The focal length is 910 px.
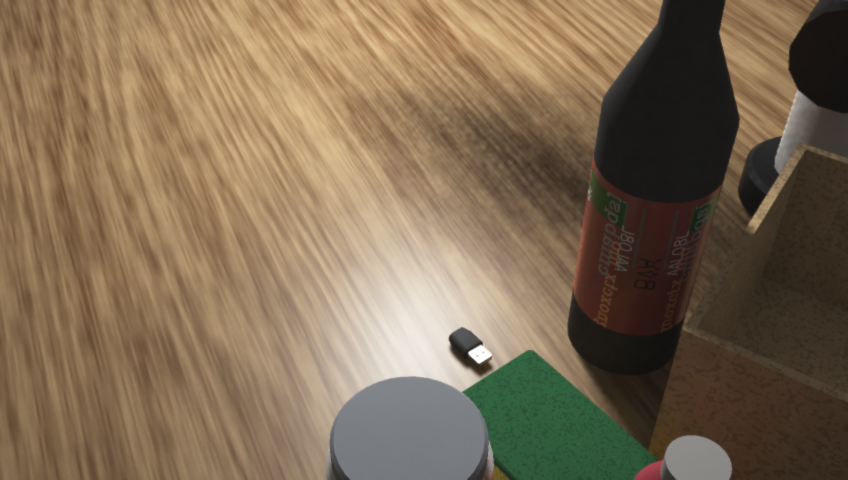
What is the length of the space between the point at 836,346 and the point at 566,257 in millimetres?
197

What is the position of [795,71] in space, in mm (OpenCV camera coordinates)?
(259, -117, 636)

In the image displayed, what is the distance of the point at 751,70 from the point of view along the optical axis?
892 mm

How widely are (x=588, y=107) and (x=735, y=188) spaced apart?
0.522ft

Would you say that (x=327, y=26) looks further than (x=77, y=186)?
Yes

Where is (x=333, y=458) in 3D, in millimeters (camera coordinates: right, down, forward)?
(-42, 100, 419)

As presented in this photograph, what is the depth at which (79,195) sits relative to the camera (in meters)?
0.750

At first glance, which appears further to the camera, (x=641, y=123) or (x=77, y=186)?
(x=77, y=186)

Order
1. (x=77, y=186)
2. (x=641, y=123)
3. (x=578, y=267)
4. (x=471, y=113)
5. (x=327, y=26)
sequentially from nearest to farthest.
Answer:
(x=641, y=123), (x=578, y=267), (x=77, y=186), (x=471, y=113), (x=327, y=26)

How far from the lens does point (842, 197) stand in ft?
1.970

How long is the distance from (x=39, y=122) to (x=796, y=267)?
0.651 metres

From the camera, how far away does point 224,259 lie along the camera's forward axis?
0.693m

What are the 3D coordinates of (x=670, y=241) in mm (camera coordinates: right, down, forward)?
(143, 1, 529)

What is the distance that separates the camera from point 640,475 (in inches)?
17.79

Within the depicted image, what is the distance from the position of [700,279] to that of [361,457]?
356 millimetres

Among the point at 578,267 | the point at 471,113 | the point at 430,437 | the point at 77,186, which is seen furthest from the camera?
the point at 471,113

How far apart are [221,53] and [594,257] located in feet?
1.666

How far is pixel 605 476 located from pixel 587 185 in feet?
1.008

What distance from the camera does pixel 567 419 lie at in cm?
54.0

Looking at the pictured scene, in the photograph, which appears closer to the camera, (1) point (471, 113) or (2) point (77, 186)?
(2) point (77, 186)

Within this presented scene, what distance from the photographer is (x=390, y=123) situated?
82.5 centimetres

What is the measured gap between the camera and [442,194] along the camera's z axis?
751 mm

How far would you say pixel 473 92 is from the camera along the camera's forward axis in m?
0.863
